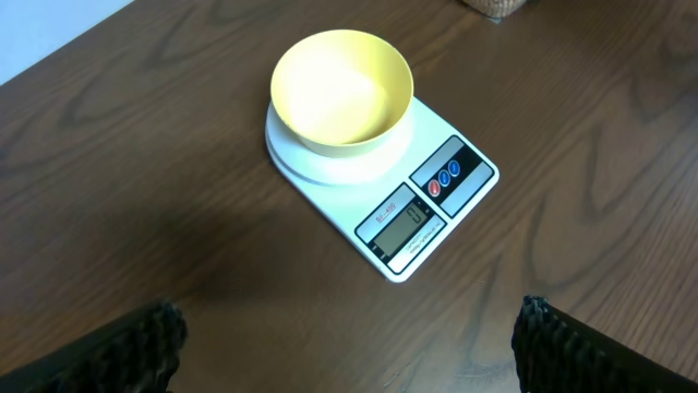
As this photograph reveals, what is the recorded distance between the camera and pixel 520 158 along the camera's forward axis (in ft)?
1.189

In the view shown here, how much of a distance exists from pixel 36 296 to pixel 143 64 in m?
0.264

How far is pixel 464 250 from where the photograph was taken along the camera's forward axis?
32.7cm

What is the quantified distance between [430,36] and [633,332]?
364 mm

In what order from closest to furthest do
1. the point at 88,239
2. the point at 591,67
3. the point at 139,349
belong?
the point at 139,349 → the point at 88,239 → the point at 591,67

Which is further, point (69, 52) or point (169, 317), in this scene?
point (69, 52)

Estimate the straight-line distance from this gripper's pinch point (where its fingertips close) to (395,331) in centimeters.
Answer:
22.4

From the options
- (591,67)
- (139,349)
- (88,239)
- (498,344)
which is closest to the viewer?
(139,349)

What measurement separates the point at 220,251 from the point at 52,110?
10.30 inches

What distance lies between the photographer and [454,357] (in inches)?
11.54

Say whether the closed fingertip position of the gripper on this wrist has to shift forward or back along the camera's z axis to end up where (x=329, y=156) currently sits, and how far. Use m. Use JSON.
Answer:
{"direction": "forward", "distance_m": 0.213}

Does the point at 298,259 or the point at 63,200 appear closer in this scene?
the point at 298,259

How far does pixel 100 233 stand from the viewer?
1.097 feet

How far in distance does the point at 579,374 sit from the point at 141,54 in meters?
0.499

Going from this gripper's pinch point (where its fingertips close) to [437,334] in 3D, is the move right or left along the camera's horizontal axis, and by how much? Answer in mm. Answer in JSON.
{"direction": "right", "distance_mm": 73}

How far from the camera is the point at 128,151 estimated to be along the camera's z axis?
1.205ft

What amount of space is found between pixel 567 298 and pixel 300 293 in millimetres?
236

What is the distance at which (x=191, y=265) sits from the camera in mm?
322

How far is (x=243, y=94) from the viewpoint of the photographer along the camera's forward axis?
0.394 metres

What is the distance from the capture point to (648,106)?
387 millimetres

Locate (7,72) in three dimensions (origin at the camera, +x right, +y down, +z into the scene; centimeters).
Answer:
(-39.2, -14.1, 39.9)

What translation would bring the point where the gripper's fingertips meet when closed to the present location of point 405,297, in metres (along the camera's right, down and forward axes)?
(0.047, 0.055, 0.216)

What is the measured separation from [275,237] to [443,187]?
0.164m

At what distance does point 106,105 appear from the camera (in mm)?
389

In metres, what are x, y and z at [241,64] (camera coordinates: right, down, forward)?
(-0.129, -0.153, 0.409)

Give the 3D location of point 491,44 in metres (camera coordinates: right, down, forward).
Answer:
(0.165, -0.182, 0.420)
